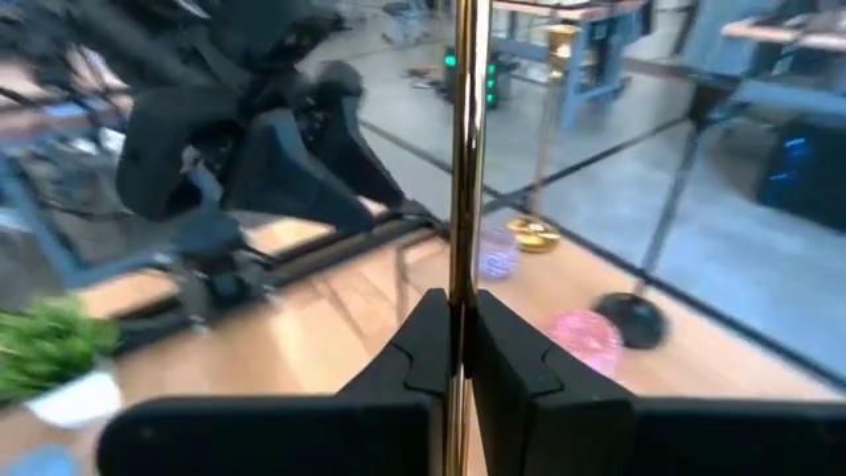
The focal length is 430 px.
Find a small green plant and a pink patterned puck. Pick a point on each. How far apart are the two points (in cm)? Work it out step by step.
Small green plant: pixel (57, 343), depth: about 44.6 cm
Pink patterned puck: pixel (586, 335), depth: about 35.9 cm
Difference in the image plane: about 52.0 cm
Depth difference = 44.6 - 35.9 = 8.7 cm
Total distance = sqrt(difference in the image plane^2 + depth difference^2) = sqrt(52.0^2 + 8.7^2) = 52.7 cm
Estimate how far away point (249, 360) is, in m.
0.57
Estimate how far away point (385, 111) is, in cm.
379.3
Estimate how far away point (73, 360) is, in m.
0.46
